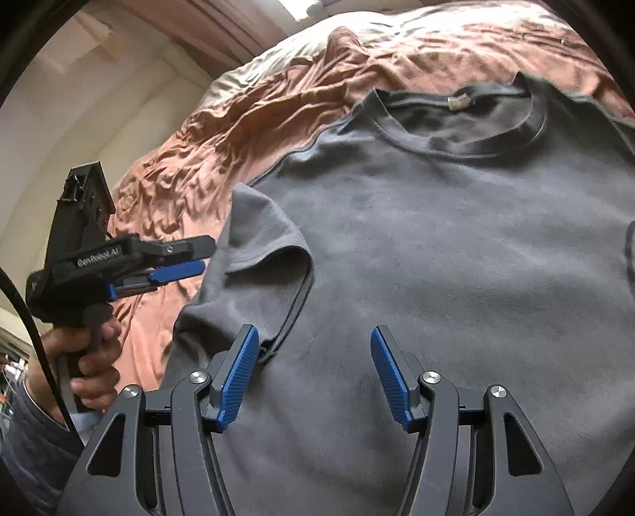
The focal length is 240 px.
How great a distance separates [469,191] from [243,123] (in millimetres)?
381

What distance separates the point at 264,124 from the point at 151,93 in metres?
1.21

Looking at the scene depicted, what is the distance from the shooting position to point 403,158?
0.653 feet

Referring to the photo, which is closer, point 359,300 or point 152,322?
point 359,300

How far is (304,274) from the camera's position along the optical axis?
188 mm

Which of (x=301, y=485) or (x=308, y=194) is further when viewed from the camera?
(x=308, y=194)

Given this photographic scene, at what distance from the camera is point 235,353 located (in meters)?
0.09

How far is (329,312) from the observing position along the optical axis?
0.559ft

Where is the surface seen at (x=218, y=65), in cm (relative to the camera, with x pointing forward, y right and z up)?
(104.2, -59.0, 122.7)

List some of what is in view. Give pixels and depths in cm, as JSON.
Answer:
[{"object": "bedspread", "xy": [277, 103], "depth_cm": 33.4}]

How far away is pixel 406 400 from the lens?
6.8 cm

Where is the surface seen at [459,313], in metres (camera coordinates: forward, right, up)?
(0.130, 0.085, -0.026)

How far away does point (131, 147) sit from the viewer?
0.86m

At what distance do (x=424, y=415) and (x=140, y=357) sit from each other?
1.382 feet

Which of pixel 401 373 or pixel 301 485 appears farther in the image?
pixel 301 485

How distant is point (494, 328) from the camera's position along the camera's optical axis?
0.11 metres

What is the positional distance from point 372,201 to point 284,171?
11.8cm

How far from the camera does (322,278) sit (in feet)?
0.61
